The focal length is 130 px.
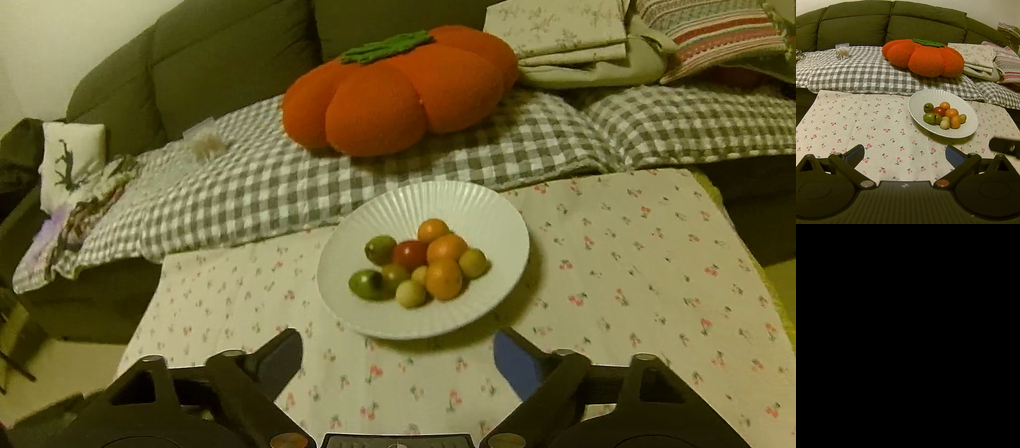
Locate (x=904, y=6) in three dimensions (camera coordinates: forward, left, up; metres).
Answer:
(0.722, 0.018, 0.799)

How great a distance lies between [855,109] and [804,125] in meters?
0.17

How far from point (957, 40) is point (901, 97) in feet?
2.35

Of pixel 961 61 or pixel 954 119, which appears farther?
pixel 961 61

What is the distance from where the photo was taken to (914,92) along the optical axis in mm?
444

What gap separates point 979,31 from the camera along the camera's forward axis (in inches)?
30.98

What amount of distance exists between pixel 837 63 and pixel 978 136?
596 mm

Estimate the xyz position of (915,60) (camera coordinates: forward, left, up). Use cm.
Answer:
(41.1, -2.5, 17.6)

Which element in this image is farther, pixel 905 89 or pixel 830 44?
pixel 830 44

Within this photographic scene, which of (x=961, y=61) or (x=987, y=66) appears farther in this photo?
(x=987, y=66)

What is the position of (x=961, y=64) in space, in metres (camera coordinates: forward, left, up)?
(0.460, -0.218, 0.193)

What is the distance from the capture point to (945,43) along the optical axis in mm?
811

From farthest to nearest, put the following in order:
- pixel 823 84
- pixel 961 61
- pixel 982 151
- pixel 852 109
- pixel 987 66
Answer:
1. pixel 987 66
2. pixel 961 61
3. pixel 823 84
4. pixel 852 109
5. pixel 982 151

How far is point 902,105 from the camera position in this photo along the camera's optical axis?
1.305 ft

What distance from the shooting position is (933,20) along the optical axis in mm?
753

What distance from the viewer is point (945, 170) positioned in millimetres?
252

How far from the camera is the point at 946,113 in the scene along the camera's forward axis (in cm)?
36.2

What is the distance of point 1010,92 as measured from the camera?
556mm

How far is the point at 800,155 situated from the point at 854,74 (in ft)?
1.06

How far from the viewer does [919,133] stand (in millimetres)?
319

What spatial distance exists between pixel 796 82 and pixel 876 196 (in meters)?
0.59

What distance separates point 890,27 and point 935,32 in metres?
0.33

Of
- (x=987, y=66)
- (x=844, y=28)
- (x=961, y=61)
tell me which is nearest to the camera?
(x=961, y=61)
